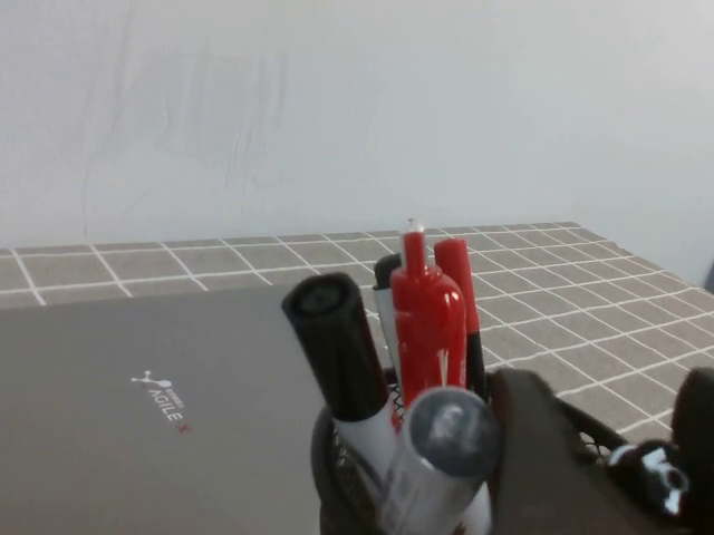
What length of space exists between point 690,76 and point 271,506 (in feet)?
2.441

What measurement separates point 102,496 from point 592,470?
0.229m

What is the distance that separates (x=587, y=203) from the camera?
786mm

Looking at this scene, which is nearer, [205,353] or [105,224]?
[205,353]

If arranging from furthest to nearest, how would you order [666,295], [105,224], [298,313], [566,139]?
[566,139]
[666,295]
[105,224]
[298,313]

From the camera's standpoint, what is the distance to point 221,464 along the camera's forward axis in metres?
0.289

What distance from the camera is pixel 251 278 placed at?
470 millimetres

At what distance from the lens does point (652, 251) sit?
0.922 metres

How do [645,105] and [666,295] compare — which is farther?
[645,105]

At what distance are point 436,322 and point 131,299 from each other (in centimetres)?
29.8

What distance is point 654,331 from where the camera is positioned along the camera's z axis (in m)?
0.530

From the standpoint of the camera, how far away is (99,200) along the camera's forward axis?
461 mm

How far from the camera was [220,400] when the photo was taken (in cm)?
33.1

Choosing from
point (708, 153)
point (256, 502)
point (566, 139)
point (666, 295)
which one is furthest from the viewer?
point (708, 153)

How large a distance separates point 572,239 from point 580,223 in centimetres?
8.4

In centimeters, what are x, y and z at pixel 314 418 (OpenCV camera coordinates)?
(-1.8, 7.0, 33.3)

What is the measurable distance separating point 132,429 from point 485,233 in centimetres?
46.2

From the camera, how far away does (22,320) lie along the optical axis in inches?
14.34

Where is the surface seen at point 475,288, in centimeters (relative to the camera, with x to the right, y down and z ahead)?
(10.1, 0.9, 53.9)

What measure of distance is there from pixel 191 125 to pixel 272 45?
0.082 meters

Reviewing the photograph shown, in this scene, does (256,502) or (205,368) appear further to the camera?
(205,368)

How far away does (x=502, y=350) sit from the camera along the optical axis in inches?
17.52

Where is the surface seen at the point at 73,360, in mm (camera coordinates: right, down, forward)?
(-138, 42, 339)
